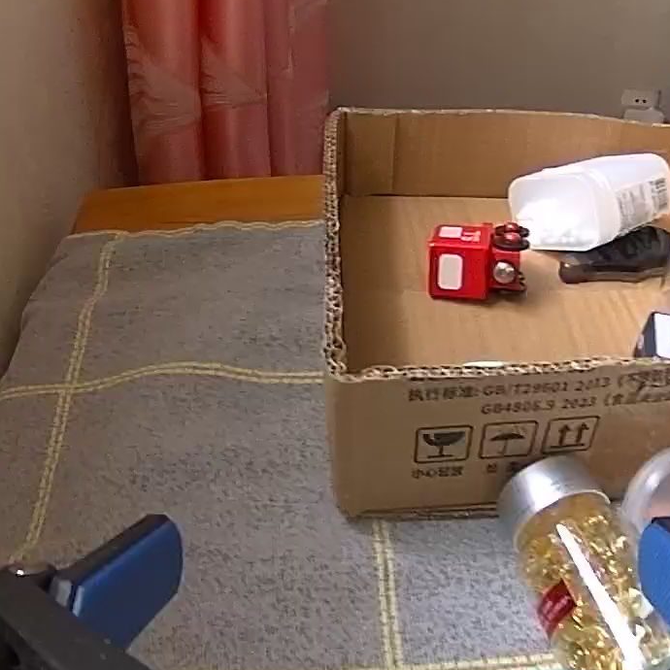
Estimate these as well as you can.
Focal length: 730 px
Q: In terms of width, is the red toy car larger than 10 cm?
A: no
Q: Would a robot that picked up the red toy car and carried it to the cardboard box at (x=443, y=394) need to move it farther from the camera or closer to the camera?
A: closer
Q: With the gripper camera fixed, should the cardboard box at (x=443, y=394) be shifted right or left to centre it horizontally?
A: left
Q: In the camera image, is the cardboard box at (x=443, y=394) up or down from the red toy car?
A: down
